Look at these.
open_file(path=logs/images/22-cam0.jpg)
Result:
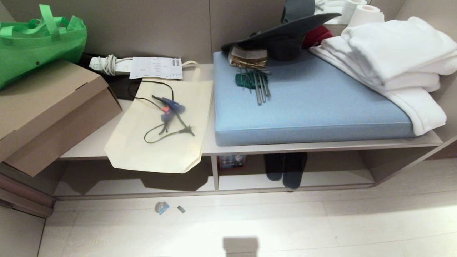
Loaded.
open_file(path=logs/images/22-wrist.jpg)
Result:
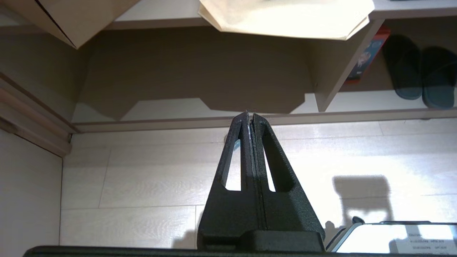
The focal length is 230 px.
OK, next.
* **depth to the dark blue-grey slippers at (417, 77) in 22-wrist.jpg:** 0.759 m.
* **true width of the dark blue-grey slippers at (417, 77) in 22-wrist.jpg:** 0.105 m.
